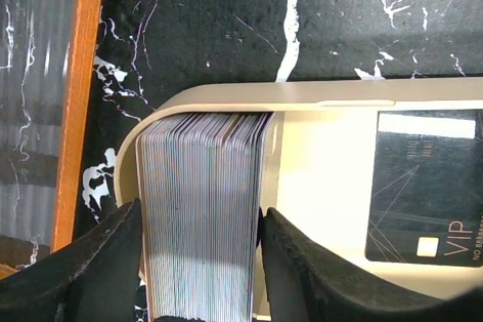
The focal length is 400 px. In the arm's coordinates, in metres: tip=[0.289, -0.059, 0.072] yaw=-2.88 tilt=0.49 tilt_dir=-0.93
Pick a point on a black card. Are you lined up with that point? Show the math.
Black card: pixel (442, 161)
Spot straight below the gripper: (201, 213)
Error right in the image ~ 0.097 m
Error up in the image ~ 0.007 m
Image right, in the arm's axes = (cos(yaw), sin(yaw)) = (cos(-2.88), sin(-2.88)) = (-0.966, -0.259)
Image up, in the arm's axes = (-sin(yaw), cos(yaw)) = (0.259, -0.966)
Move = error right * image right + error up * image up = 0.097 * (-0.966, -0.259) + 0.007 * (0.259, -0.966) = (-0.092, -0.032) m
New position = tip + move = (0.289, -0.059) + (-0.092, -0.032) = (0.197, -0.091) m
Length of the move = sqrt((-0.092)**2 + (-0.032)**2) = 0.097 m
Lined up (within 0.02 m)? 0.097 >= 0.02, so no
